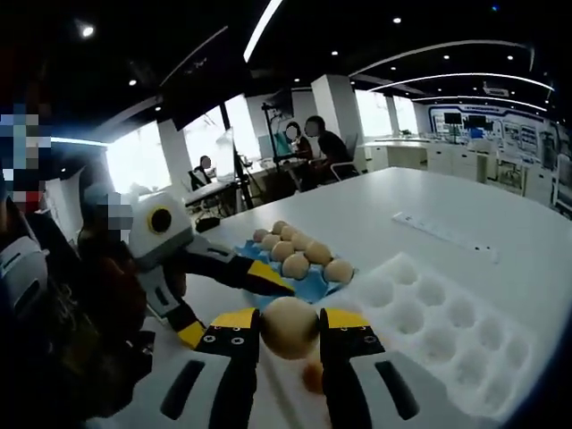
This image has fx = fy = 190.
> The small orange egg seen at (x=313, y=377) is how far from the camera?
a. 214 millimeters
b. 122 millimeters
b. 122 millimeters
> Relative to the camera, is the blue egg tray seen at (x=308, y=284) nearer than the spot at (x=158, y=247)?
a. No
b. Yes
a. No
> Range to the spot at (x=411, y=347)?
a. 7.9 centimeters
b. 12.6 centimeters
b. 12.6 centimeters
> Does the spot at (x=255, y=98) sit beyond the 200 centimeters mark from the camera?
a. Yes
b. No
a. Yes
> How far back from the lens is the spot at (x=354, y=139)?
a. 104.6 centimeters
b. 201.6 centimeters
b. 201.6 centimeters
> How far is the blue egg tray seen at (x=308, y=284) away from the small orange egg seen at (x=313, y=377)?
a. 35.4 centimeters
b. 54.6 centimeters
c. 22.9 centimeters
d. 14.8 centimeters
d. 14.8 centimeters
